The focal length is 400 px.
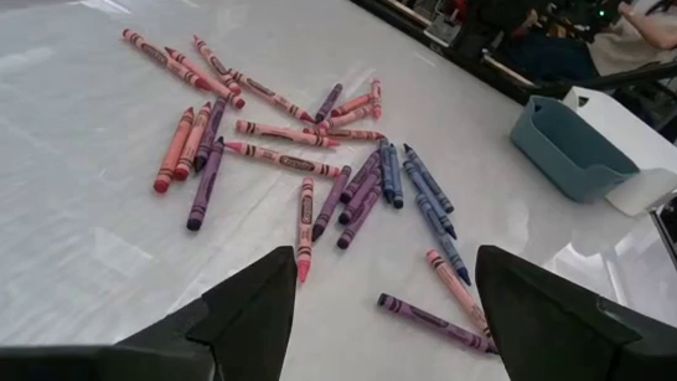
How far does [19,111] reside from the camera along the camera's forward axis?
0.23m

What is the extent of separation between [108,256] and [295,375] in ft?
0.34

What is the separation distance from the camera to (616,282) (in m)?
0.39

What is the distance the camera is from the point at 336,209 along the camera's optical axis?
287mm

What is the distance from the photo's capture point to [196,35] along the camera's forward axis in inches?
14.59

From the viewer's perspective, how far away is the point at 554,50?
5.138 feet

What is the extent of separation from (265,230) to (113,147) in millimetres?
102

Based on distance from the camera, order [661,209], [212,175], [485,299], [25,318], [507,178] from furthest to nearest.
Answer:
1. [661,209]
2. [507,178]
3. [212,175]
4. [25,318]
5. [485,299]

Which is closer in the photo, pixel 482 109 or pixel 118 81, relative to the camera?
pixel 118 81

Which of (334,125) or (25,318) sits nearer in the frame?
(25,318)

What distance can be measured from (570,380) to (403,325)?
176mm

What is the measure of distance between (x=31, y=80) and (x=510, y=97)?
2.072 feet

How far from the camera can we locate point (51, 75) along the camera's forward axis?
0.845 feet

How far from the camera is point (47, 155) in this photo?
0.21m

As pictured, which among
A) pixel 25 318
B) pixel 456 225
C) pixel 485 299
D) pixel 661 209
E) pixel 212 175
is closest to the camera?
pixel 485 299

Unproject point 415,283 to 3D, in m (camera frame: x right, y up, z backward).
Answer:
(0.052, -0.062, -0.267)

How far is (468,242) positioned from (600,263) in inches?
7.40

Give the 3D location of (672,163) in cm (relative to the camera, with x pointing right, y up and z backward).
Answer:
(43.1, 3.5, -50.1)

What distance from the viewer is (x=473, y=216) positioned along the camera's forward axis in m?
0.36

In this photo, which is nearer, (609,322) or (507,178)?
(609,322)

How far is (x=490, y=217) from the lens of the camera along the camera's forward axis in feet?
1.22

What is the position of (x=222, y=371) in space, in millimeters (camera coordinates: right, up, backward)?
(-18, -28, -62)

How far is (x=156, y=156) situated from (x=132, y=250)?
0.234ft
